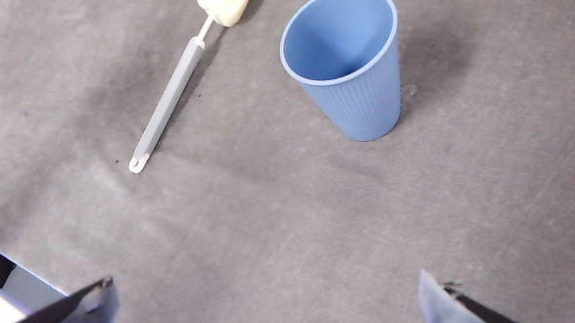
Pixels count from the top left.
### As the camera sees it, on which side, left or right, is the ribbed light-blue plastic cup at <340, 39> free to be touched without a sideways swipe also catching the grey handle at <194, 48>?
right

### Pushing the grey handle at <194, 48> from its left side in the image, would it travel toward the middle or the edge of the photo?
the middle

